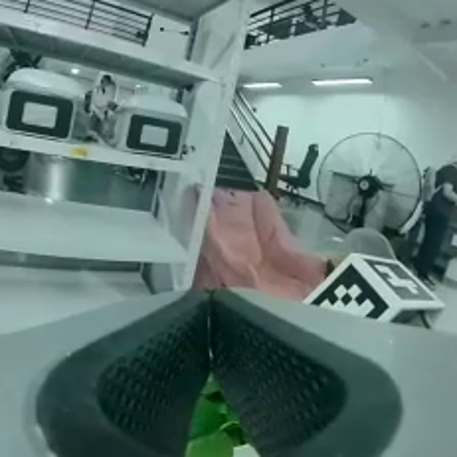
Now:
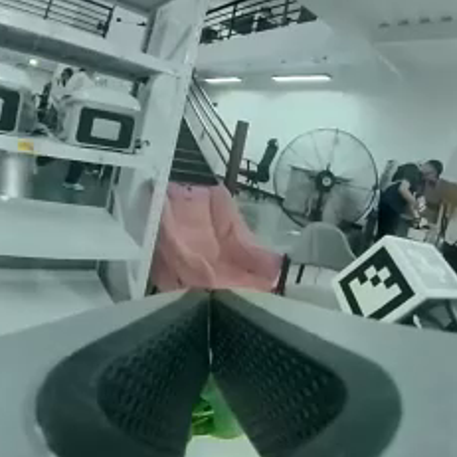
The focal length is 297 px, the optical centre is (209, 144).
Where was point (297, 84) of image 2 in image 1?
[338, 87]
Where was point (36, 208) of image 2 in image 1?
[81, 211]
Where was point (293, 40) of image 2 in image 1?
[332, 43]
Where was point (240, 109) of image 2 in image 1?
[280, 114]
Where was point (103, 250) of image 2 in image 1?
[148, 252]
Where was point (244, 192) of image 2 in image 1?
[284, 198]
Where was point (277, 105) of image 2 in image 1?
[319, 110]
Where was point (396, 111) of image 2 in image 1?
[440, 114]
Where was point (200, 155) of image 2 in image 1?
[240, 160]
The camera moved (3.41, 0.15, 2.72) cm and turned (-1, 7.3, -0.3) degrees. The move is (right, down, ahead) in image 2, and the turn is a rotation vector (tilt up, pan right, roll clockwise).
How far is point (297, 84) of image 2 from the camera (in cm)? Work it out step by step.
Same point in image 1: (338, 87)
Lens distortion: too large to triangulate
Depth by eye: about 550.2 cm
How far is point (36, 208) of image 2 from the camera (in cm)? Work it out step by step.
Same point in image 1: (81, 211)
Lens distortion: too large to triangulate
Depth by eye: about 143.9 cm
